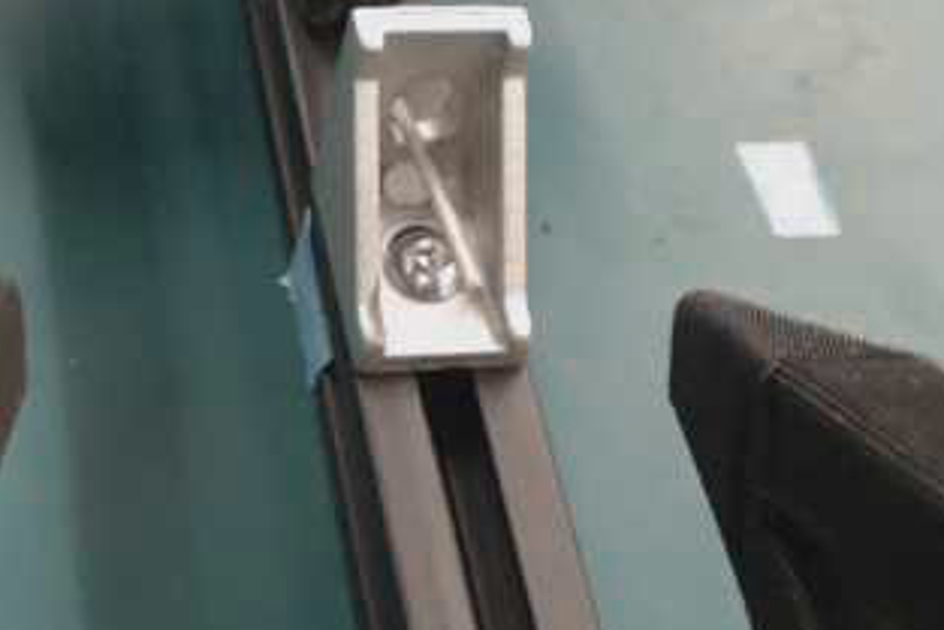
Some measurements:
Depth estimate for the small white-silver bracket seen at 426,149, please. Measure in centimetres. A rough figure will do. It's 21 cm away.
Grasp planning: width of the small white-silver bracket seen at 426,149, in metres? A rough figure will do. I'd estimate 0.02 m.
